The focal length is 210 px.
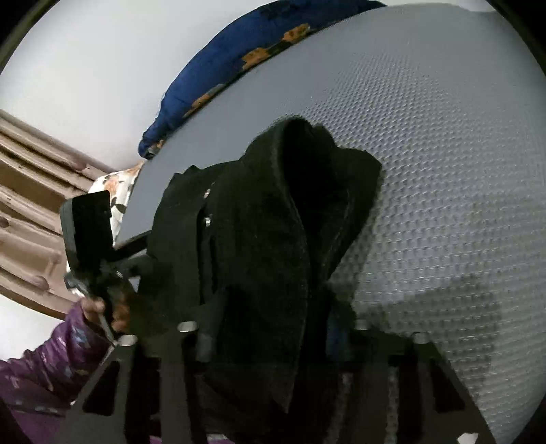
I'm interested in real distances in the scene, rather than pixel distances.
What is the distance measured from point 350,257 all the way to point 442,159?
90mm

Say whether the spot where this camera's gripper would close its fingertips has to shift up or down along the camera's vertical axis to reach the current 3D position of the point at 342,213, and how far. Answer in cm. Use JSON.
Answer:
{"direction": "up", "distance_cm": 4.8}

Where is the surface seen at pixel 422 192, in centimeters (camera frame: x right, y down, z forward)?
(9.0, -2.4, 10.0)

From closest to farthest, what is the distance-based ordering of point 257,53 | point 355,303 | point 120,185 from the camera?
point 355,303, point 257,53, point 120,185

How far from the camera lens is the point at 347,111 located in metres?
0.157

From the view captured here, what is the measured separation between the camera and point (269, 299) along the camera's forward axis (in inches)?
4.56

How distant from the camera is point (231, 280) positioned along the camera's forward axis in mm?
130

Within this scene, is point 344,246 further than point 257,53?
No

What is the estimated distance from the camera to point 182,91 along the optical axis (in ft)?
1.314

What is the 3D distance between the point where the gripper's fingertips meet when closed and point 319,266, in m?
0.034

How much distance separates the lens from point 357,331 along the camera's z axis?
7.3 centimetres

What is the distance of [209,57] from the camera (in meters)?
0.325

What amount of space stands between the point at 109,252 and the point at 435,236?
322 mm

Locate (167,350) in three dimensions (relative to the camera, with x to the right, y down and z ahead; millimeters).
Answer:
(-40, 45, 64)

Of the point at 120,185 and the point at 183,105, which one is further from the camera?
the point at 120,185

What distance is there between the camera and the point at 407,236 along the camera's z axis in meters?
0.101

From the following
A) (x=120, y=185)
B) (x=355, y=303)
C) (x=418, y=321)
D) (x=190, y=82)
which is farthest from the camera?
(x=120, y=185)

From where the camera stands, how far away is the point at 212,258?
0.143m

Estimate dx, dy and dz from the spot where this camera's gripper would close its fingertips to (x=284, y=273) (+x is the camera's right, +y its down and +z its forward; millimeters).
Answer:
(6, -14, -15)

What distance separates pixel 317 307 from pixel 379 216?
0.065 m

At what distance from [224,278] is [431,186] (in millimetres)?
145

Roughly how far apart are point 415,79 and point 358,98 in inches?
2.52

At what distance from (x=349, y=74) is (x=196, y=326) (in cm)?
26.0

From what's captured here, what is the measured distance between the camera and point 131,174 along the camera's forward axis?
0.730 metres

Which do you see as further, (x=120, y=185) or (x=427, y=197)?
(x=120, y=185)

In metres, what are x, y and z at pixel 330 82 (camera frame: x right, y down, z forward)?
(0.066, -0.167, 0.184)

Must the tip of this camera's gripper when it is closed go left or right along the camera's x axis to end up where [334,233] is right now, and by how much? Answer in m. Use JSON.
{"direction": "right", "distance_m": 0.035}
